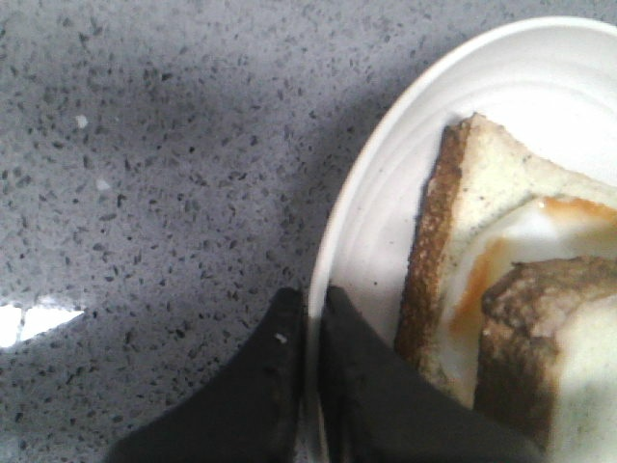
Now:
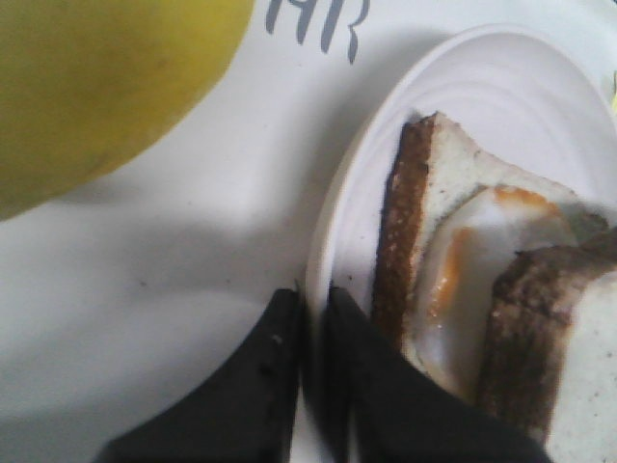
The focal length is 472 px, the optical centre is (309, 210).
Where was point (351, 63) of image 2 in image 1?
out of view
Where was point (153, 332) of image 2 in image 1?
out of view
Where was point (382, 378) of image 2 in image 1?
on the gripper
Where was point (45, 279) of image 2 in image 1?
out of view
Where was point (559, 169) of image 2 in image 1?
out of view
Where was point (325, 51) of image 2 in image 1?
out of view
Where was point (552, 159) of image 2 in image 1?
out of view
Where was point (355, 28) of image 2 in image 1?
out of view
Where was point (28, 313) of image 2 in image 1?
out of view
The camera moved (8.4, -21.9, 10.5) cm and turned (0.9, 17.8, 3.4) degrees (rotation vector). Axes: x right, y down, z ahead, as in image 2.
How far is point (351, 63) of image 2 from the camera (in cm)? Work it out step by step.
Match in image 1: out of view, so can't triangulate
Depth ≈ 16.4 cm
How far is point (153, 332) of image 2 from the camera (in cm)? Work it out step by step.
Match in image 1: out of view, so can't triangulate
Depth ≈ 11.8 cm
